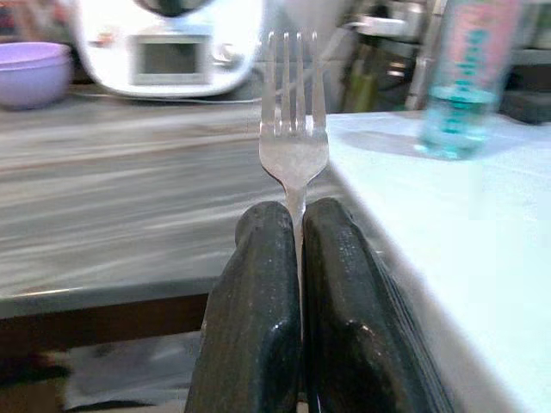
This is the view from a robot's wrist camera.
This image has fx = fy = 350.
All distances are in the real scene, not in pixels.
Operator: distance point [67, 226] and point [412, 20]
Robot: 22.5 in
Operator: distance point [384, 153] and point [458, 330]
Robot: 10.5 in
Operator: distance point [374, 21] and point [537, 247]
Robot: 18.0 in
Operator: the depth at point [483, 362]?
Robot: 7.1 in
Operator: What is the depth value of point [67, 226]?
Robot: 10.5 in
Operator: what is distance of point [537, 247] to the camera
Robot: 10.8 in
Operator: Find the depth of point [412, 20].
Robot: 22.0 in
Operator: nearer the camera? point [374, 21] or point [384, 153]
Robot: Point [384, 153]
